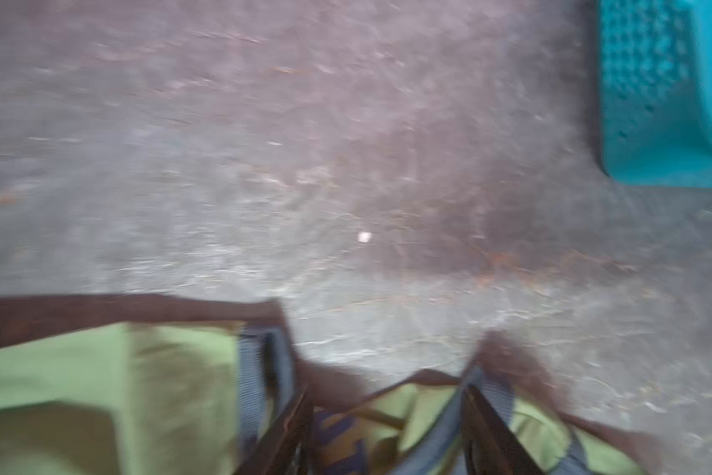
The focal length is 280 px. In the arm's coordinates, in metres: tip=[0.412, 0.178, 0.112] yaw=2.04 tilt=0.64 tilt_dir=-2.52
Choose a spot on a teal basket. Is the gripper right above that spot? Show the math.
Teal basket: pixel (658, 122)
Where the gripper would land: (396, 347)
Error right in the picture: about 0.129 m
Error up in the picture: about 0.109 m
Picture right, in the arm's axes = (cos(yaw), sin(yaw)) = (cos(2.04), sin(2.04)) = (-0.452, 0.892)
Picture up, in the arm's axes = (-sin(yaw), cos(yaw)) = (-0.892, -0.452)
Move = error right * picture right + error up * picture up = 0.129 * (-0.452, 0.892) + 0.109 * (-0.892, -0.452) = (-0.156, 0.066) m
Goal = tip + move = (0.412, 0.178) + (-0.156, 0.066) = (0.256, 0.244) m
Length of the move = sqrt((-0.156)^2 + 0.066^2) = 0.169 m
Lined up (within 0.02 m)? 0.169 >= 0.02, so no
